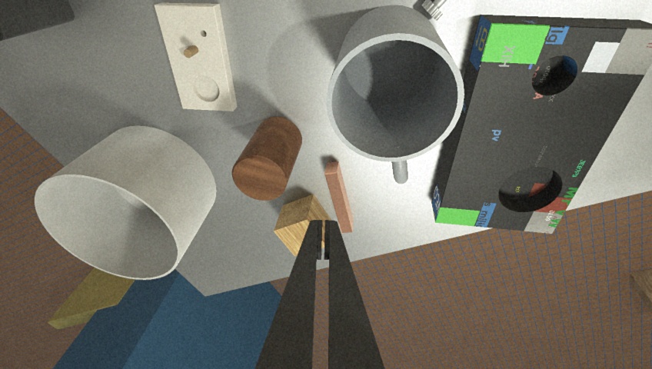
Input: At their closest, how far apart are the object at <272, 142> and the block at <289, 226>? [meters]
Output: 0.047
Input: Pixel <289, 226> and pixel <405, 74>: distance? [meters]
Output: 0.164
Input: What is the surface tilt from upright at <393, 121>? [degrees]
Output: 0
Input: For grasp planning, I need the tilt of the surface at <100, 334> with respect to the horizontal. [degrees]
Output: 90
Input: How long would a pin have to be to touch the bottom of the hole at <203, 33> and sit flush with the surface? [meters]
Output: 0.007
